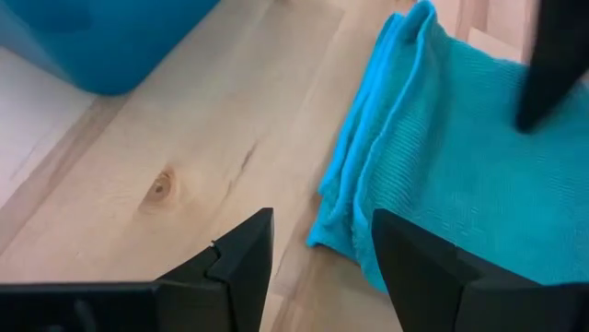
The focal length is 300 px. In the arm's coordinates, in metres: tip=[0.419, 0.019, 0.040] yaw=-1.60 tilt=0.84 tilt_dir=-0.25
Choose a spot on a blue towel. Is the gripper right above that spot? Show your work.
Blue towel: pixel (434, 161)
Spot straight below the gripper: (307, 236)
Error right in the picture ≈ 0.063 m
Error up in the picture ≈ 0.038 m
Picture right, in the arm's axes = (cos(yaw), sin(yaw)) = (cos(-1.60), sin(-1.60)) = (-0.029, -1.000)
Picture up, in the arm's axes = (-sin(yaw), cos(yaw)) = (1.000, -0.029)
Move = error right × picture right + error up × picture up = 0.063 × (-0.029, -1.000) + 0.038 × (1.000, -0.029) = (0.036, -0.064) m
Goal = tip + move = (0.419, 0.019) + (0.036, -0.064) = (0.455, -0.045) m
Length of the move = √(0.036² + (-0.064)²) = 0.073 m
Lined up (within 0.02 m)? 0.073 ≥ 0.02, so no
